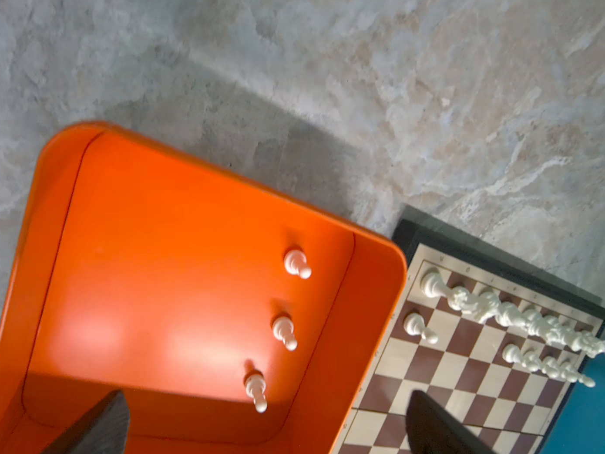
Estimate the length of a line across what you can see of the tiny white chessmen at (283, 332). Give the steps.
Physical span ≈ 2.4 cm
Edge pixels: (280, 315), (287, 350)
Apparent span = √((287 - 280)² + (350 - 315)²) = 36 px
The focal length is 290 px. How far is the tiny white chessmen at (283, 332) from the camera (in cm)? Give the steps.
Depth = focal length · physical span / apparent span = 290 · 2.4 / 36 = 19.3 cm
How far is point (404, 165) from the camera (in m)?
0.217
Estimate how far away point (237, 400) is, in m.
0.222
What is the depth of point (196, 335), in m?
0.201
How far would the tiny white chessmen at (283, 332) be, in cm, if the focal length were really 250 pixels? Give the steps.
Depth = focal length · physical span / apparent span = 250 · 2.4 / 36 = 16.7 cm
